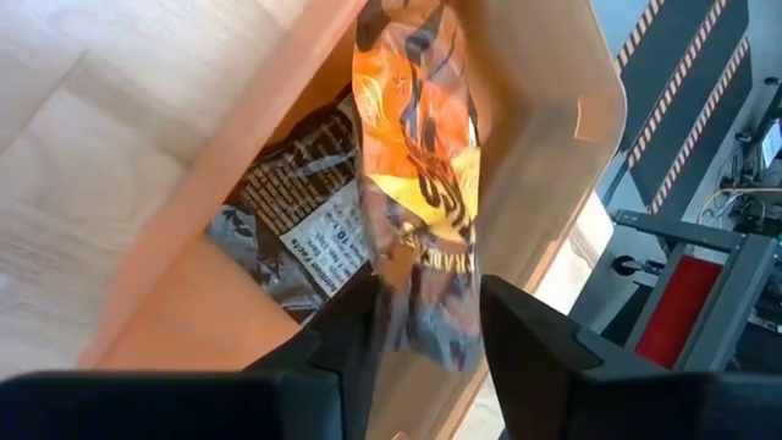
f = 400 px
The forward offset of the brown packet at (286,224) from the gripper's fingertips along the gripper's axis is 4 centimeters.
To grasp the brown packet at (286,224), the jaws have to slide left.
